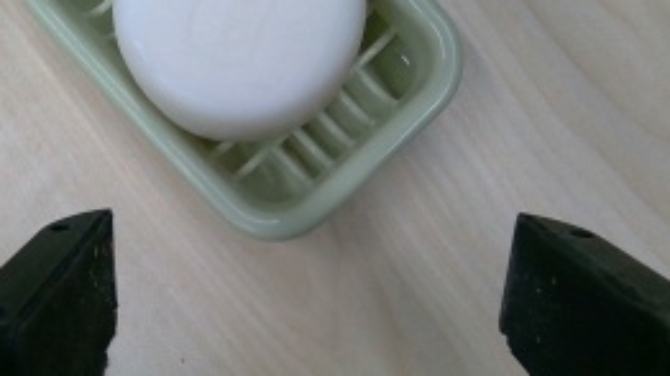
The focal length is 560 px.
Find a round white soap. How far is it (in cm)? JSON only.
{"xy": [239, 6], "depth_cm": 13.4}
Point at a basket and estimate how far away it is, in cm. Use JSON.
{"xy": [277, 182], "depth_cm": 17.2}
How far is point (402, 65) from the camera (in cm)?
16.7
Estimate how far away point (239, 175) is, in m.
0.169
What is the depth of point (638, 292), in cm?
7.0
